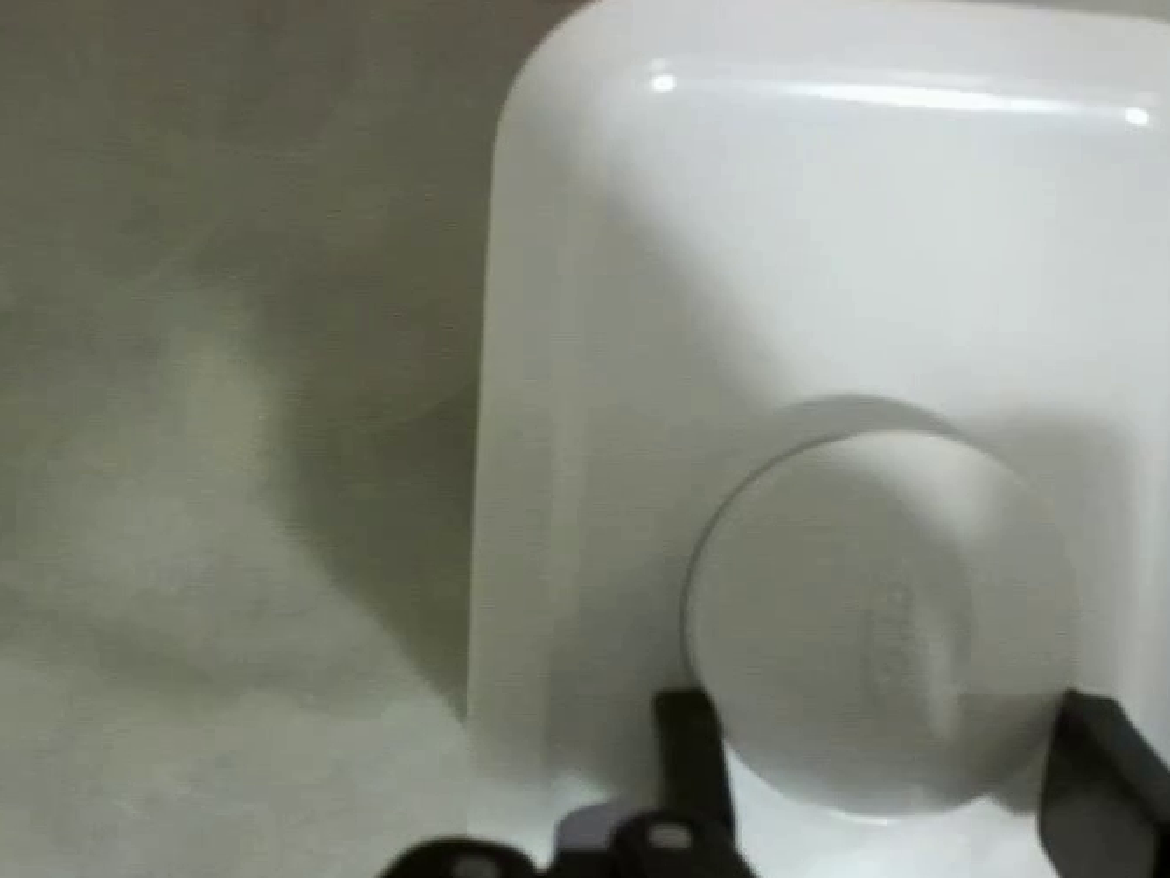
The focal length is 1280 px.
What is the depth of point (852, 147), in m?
0.163
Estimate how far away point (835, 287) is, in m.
0.165
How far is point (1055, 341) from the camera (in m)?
0.169
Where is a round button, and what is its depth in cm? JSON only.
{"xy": [847, 592], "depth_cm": 16.2}
